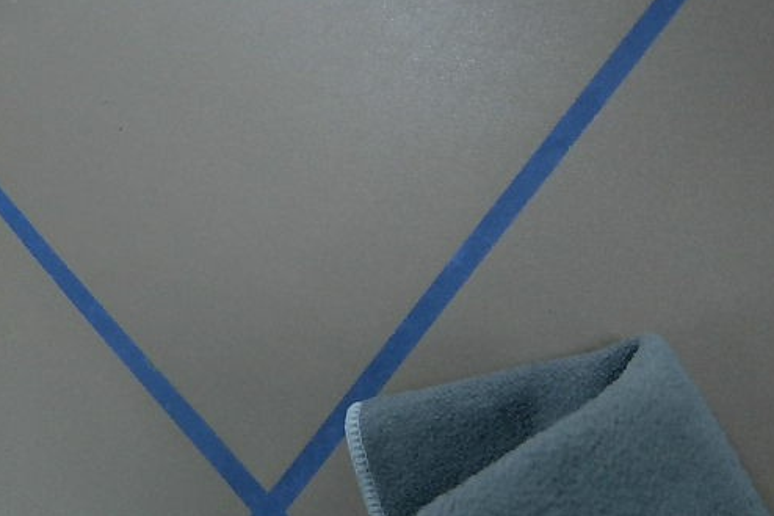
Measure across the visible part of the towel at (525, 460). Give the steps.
True size ≈ 12.5 cm
Edge pixels: (353, 460), (737, 460)
Apparent size = 737 - 353 = 384 px
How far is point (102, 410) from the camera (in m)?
0.332
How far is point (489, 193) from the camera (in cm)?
28.6
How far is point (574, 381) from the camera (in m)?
0.248
